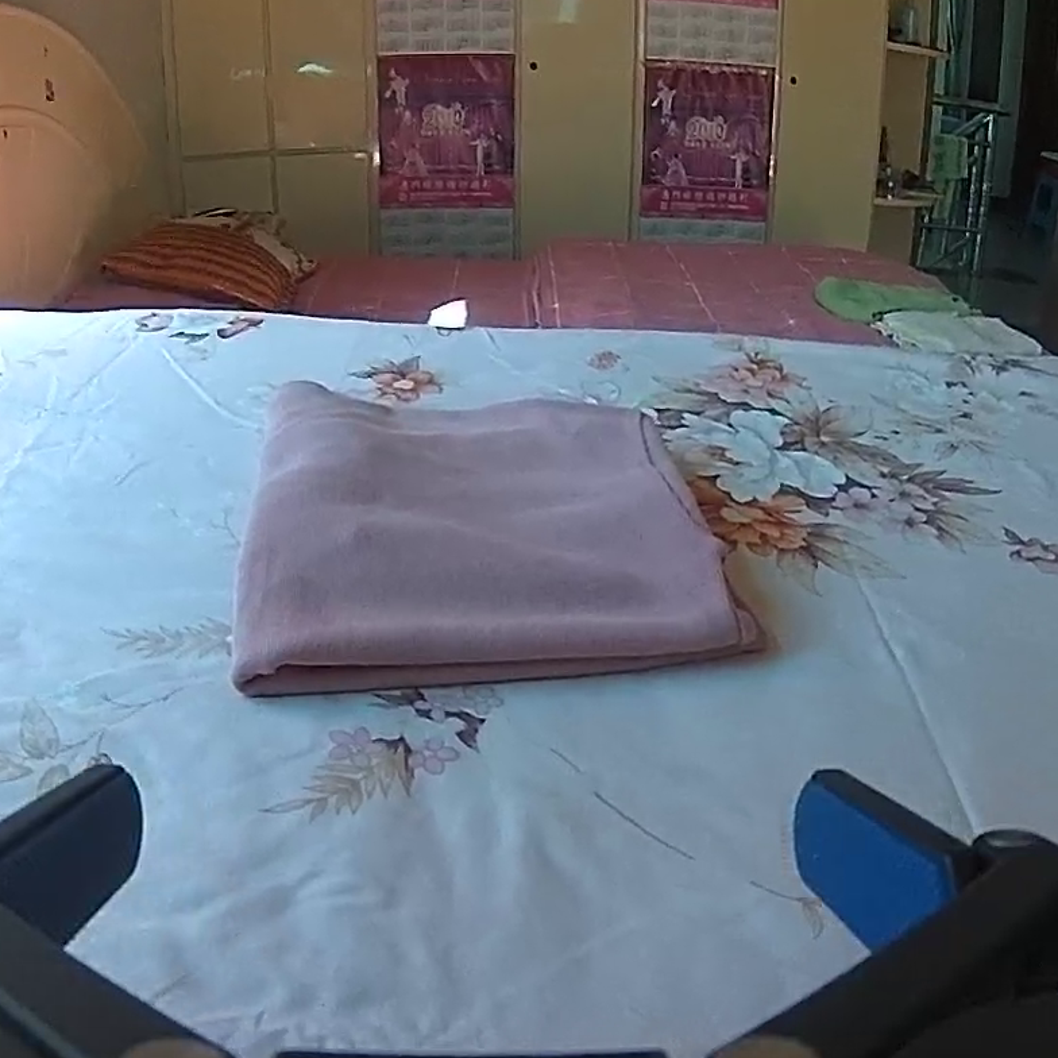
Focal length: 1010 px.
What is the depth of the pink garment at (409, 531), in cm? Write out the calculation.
Physical size ≈ 23.2 cm
Edges: (244, 541), (700, 515)
Size in the image = √((700 − 244)² + (541 − 515)²) = 457 px
Depth = focal length × physical size / size in the image = 1010 × 23.2 / 457 = 51.3 cm
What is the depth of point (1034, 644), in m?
0.467
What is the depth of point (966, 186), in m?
4.351
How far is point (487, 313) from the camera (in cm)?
191.5
